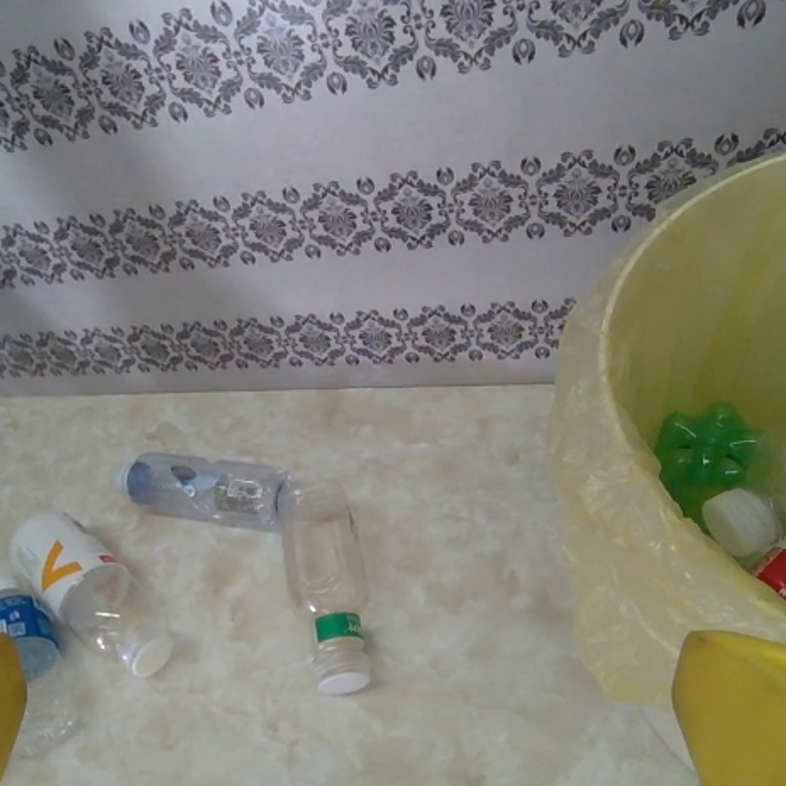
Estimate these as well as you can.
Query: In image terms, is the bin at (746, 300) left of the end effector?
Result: no
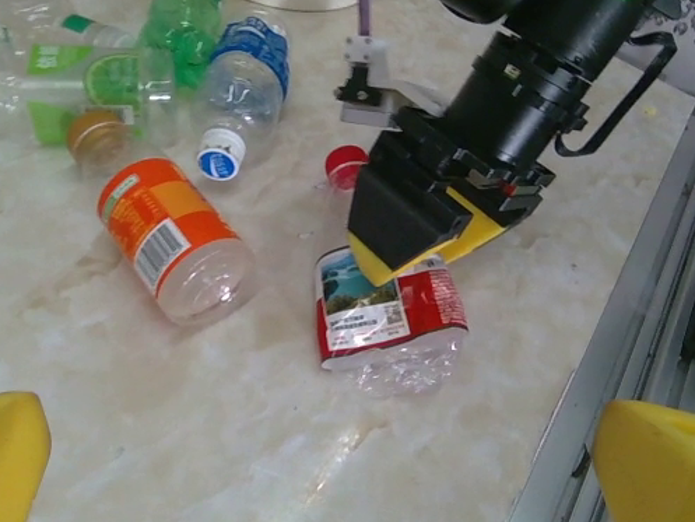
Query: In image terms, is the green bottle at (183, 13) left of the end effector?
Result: yes
